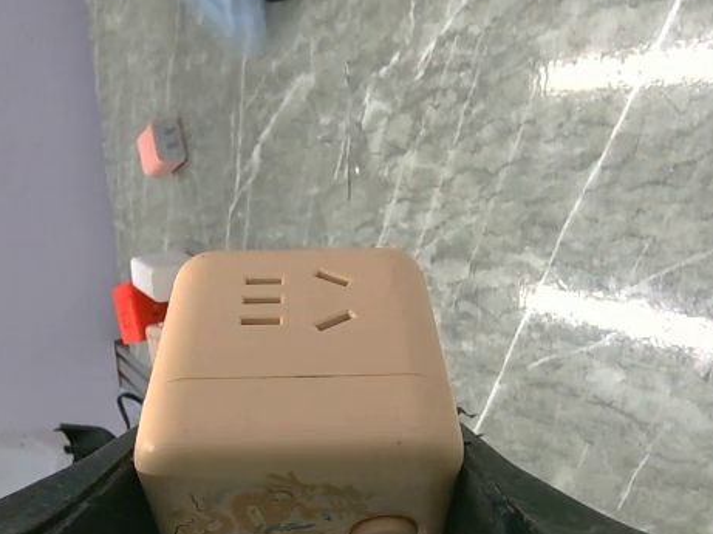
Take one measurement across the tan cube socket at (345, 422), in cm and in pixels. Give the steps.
True size ≈ 5.3 cm
Edge pixels: (139, 426), (457, 420)
Size in the image = √((457 − 139)² + (426 − 420)²) = 318 px
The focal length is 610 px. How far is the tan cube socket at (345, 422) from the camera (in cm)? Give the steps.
Distance = focal length × true size ÷ size in the image = 610 × 5.3 ÷ 318 = 10.2 cm
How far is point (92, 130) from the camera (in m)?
0.775
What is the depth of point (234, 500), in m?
0.103
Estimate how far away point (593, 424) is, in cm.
26.2
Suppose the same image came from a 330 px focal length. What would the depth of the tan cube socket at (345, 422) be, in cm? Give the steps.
Distance = focal length × true size ÷ size in the image = 330 × 5.3 ÷ 318 = 5.5 cm
